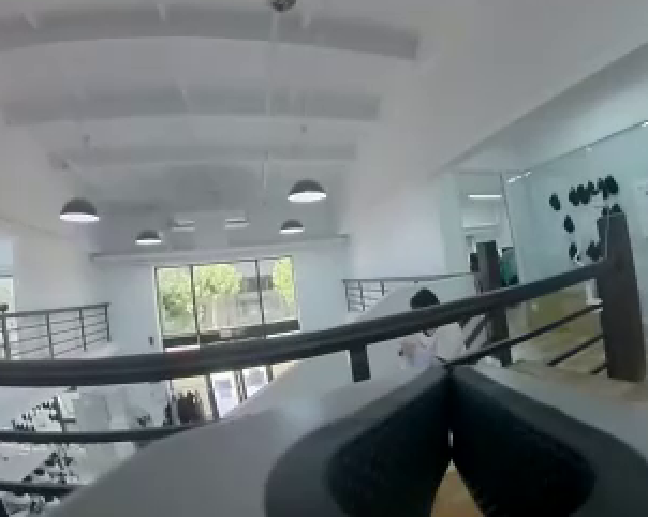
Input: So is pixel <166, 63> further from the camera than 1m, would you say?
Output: Yes
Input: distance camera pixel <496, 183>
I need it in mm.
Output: 4435
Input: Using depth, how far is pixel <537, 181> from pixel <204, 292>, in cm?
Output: 639.8
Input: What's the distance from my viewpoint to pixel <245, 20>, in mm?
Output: 3025
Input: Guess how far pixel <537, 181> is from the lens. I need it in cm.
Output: 393.4
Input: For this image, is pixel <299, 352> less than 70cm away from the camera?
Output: No
